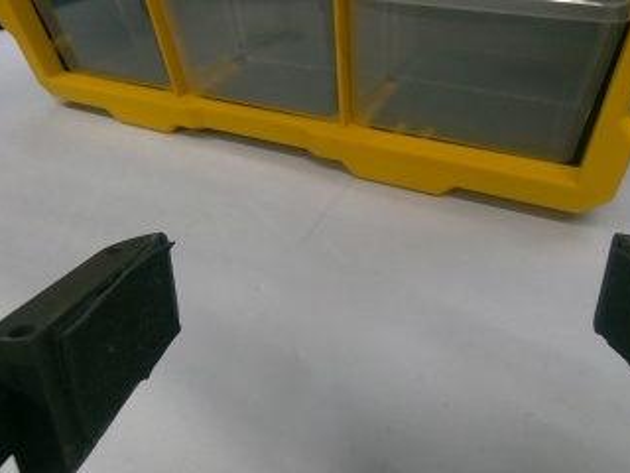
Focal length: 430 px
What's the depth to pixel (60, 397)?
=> 6.2cm.
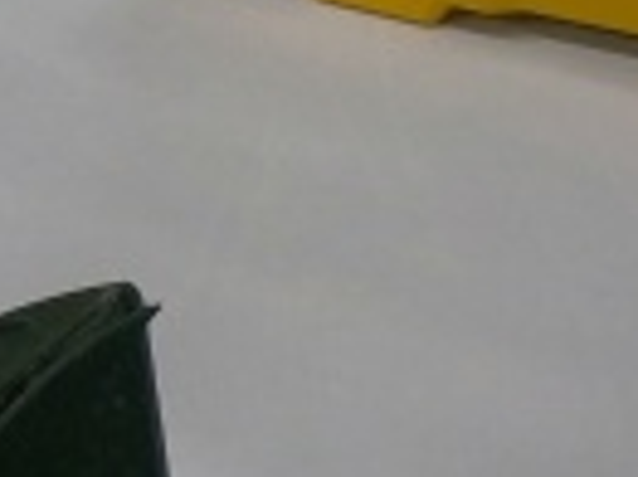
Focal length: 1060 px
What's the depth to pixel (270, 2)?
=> 35.1cm.
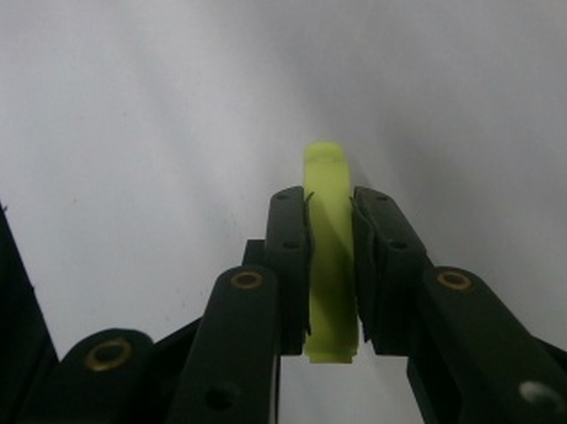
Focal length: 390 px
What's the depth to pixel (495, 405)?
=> 4.5cm.
